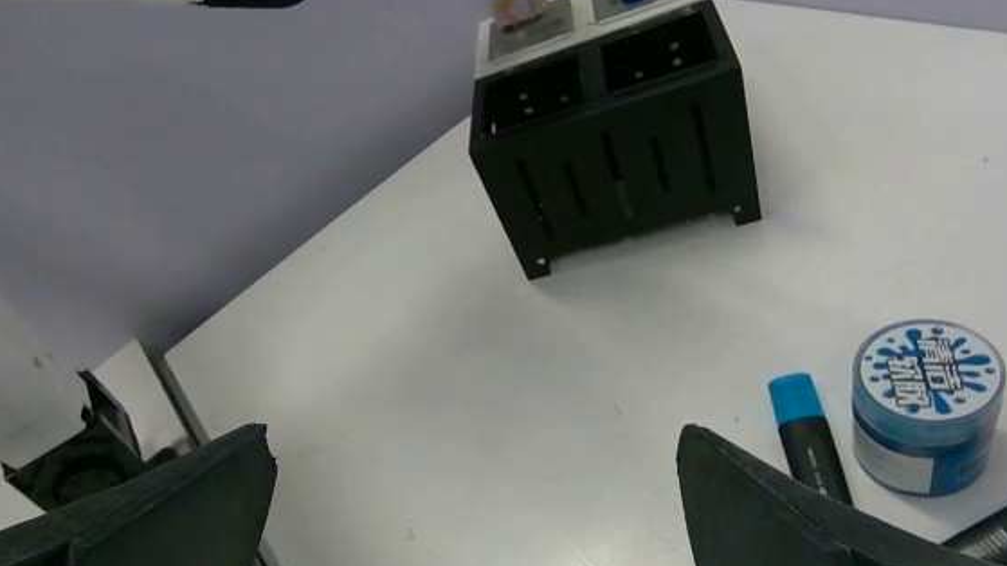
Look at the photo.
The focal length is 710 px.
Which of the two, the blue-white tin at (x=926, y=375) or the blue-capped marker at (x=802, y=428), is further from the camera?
the blue-capped marker
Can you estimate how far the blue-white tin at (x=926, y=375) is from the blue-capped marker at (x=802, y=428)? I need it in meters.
0.078 m
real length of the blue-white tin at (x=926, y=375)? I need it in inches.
3.5 in
